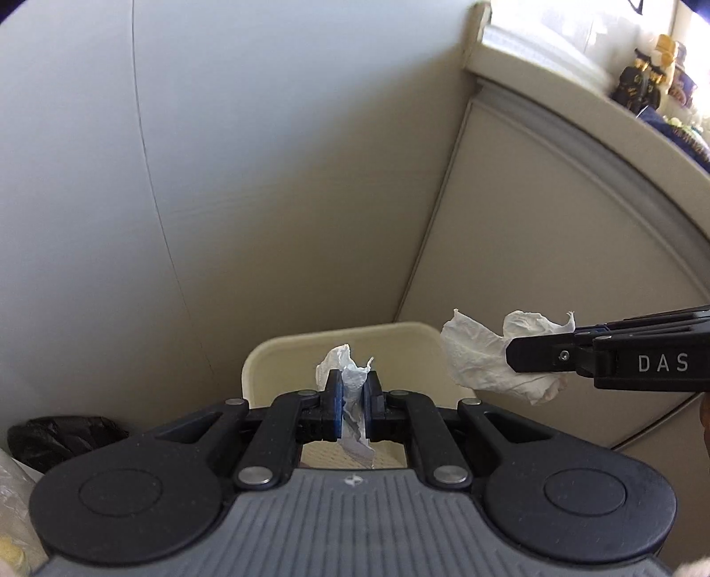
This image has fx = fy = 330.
Am I right that the surface at (192,454) is closer to the camera than the surface at (460,192), or not? Return a boolean.

true

depth check: the surface at (453,560) vs the surface at (305,436), which is farther

the surface at (305,436)

Is the surface at (434,422) further away from the camera than the surface at (439,304)? Return a boolean.

false

please estimate depth for the surface at (549,436)

6.5 centimetres

The surface at (460,192) from the surface at (192,454), distance?

35.5 centimetres

